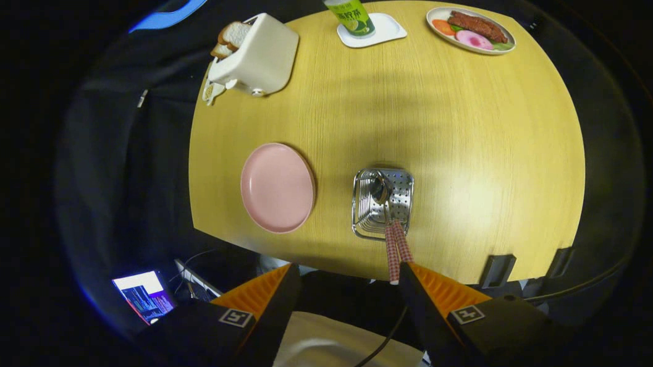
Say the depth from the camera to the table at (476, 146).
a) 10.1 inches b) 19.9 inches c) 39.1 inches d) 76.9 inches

a) 10.1 inches

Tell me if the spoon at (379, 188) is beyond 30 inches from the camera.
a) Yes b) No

b) No

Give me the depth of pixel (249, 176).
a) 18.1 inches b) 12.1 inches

a) 18.1 inches

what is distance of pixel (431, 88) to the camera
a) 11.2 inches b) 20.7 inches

a) 11.2 inches

